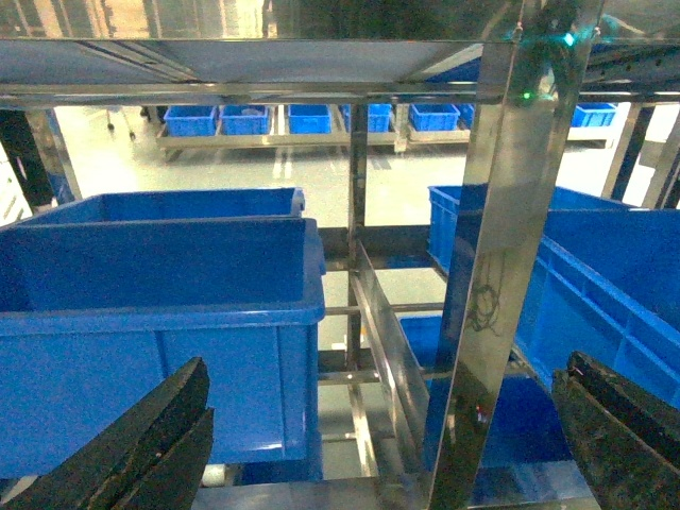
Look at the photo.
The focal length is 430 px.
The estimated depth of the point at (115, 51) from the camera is 260 mm.
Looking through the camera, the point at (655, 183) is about 984 mm away.
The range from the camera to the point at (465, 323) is 270 mm.
